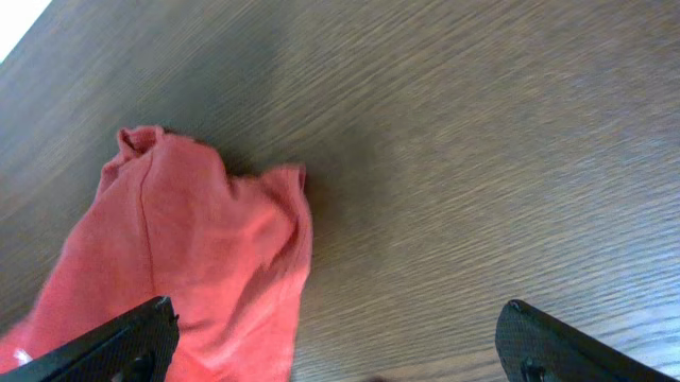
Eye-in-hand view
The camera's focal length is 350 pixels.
deeper object, the spot at (670, 207) vs the spot at (312, 197) ... the spot at (312, 197)
deeper object, the spot at (343, 92) vs the spot at (534, 135) ... the spot at (343, 92)
deeper object, the spot at (332, 230) vs the spot at (621, 223) ... the spot at (332, 230)
